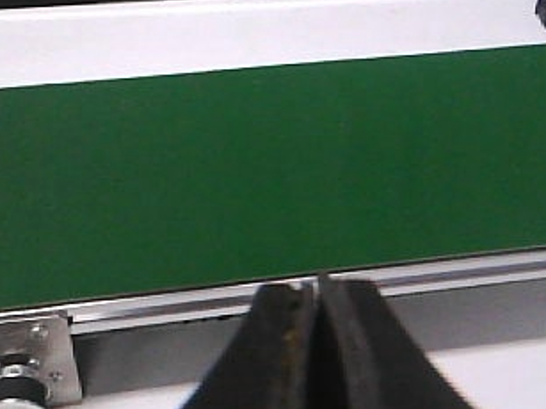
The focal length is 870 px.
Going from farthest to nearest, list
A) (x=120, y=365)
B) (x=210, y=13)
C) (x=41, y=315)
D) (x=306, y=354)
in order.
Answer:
1. (x=210, y=13)
2. (x=120, y=365)
3. (x=41, y=315)
4. (x=306, y=354)

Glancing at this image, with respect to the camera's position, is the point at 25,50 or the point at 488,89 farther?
the point at 25,50

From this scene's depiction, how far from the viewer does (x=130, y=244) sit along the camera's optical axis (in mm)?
399

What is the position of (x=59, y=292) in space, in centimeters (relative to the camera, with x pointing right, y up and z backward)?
(-9.1, -3.7, -38.1)

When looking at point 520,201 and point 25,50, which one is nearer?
point 520,201

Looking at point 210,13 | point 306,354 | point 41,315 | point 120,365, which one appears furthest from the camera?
point 210,13

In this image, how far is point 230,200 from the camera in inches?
16.44

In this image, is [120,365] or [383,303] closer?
[383,303]

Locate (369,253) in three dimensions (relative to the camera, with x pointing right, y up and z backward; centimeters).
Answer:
(4.3, -2.2, -39.4)

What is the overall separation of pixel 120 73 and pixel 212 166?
7.44 inches

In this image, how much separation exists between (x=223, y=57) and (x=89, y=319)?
272 mm

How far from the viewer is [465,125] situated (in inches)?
17.79

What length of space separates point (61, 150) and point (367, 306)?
0.35 meters

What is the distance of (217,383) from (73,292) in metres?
0.30

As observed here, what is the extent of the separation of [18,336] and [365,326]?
303 millimetres

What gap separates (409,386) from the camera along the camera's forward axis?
90 millimetres

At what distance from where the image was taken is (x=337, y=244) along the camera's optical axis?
1.307 ft

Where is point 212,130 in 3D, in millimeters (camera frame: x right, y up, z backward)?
(-31, 38, -450)

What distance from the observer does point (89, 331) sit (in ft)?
1.27

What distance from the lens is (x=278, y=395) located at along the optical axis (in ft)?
0.29

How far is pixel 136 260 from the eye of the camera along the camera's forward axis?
0.39 metres

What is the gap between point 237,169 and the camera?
43.1 centimetres
